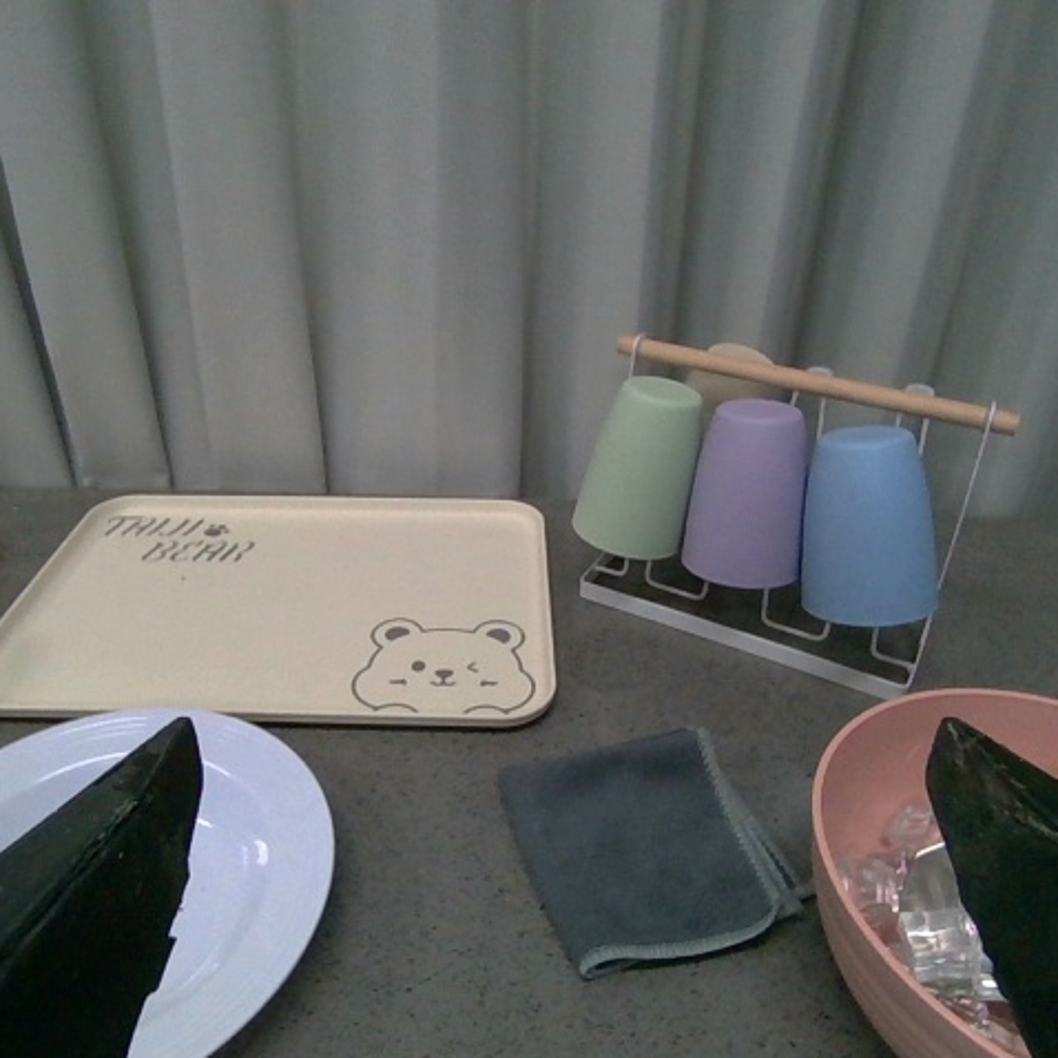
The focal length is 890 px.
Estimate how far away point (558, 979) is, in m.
0.39
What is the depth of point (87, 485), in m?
0.81
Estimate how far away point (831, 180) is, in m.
0.70
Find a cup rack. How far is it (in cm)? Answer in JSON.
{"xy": [820, 386], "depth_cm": 56.1}
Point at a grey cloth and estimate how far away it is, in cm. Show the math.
Location: (640, 839)
Edges: (529, 878), (762, 827)
Size in pixels = √((762 − 529)² + (878 − 827)²) = 239 px
Actual size ≈ 12.4 cm
Distance from the camera = focal length × actual size / size in pixels = 890 × 12.4 / 239 = 46.2 cm
